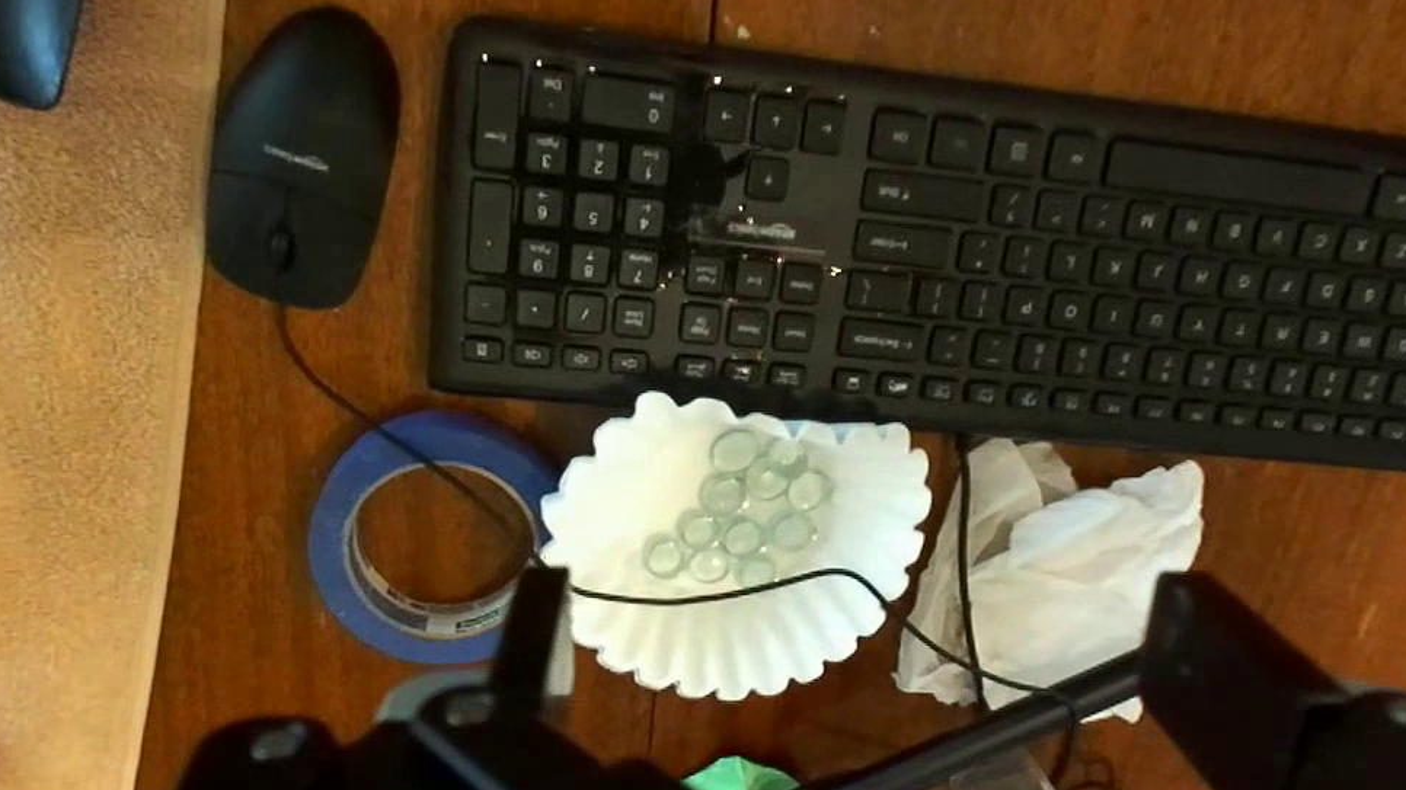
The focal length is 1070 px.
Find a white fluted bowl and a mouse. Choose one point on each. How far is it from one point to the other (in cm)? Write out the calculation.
White fluted bowl: at (740, 640), depth ~ 47.3 cm
Mouse: at (303, 156), depth ~ 37.1 cm
Difference in the image plane ~ 24.3 cm
Depth difference = 47.3 - 37.1 = 10.2 cm
Distance = sqrt(difference in the image plane**2 + depth difference**2) = sqrt(24.3**2 + 10.2**2) = 26.4 cm
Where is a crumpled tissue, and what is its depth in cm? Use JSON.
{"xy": [1060, 576], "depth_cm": 48.3}
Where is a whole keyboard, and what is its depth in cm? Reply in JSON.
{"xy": [1111, 262], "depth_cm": 42.8}
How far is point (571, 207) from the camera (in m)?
0.399
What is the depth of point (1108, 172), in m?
0.416
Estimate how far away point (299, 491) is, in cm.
44.5
